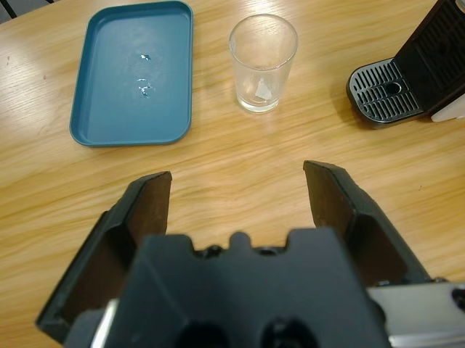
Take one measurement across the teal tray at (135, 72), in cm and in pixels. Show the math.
Actual span ≈ 17.1 cm
Opposite edges: (77, 72), (192, 74)
Span in pixels = √((192 − 77)² + (74 − 72)²) = 115 px
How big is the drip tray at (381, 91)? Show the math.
Actual span ≈ 8.4 cm
Opposite edges: (365, 66), (396, 122)
Span in pixels = √((396 − 365)² + (122 − 66)²) = 64 px
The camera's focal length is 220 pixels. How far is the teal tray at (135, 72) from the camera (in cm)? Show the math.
Distance = focal length × actual span ÷ span in pixels = 220 × 17.1 ÷ 115 = 32.7 cm
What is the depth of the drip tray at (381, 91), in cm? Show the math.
Distance = focal length × actual span ÷ span in pixels = 220 × 8.4 ÷ 64 = 28.9 cm
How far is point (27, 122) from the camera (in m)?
0.314
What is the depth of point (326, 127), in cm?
28.9
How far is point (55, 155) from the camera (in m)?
0.301
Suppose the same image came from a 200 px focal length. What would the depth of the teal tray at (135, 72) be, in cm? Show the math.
Distance = focal length × actual span ÷ span in pixels = 200 × 17.1 ÷ 115 = 29.7 cm
